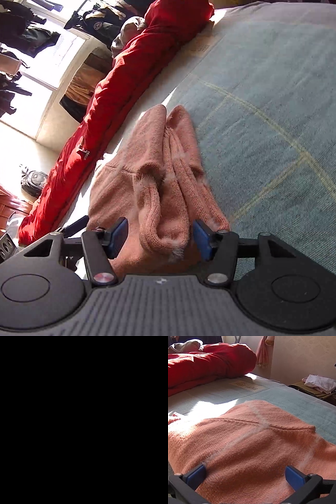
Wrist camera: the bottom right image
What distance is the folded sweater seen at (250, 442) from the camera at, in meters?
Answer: Maybe 0.178 meters.
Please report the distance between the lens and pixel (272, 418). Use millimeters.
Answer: It's 244 millimeters away.
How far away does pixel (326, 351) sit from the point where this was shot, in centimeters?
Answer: The camera is 116.5 centimeters from pixel (326, 351).
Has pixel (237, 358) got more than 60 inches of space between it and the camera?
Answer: no
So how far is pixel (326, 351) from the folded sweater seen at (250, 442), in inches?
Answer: Somewhere around 58.0 inches.
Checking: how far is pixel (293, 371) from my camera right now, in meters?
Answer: It's about 1.516 meters away.
